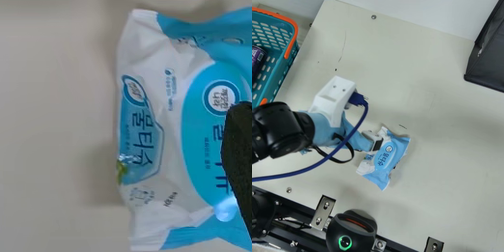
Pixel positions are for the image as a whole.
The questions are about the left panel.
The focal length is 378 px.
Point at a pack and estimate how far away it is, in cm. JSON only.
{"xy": [189, 135], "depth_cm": 19.9}
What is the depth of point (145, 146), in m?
0.227
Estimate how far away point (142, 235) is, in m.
0.206
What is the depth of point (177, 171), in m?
0.201
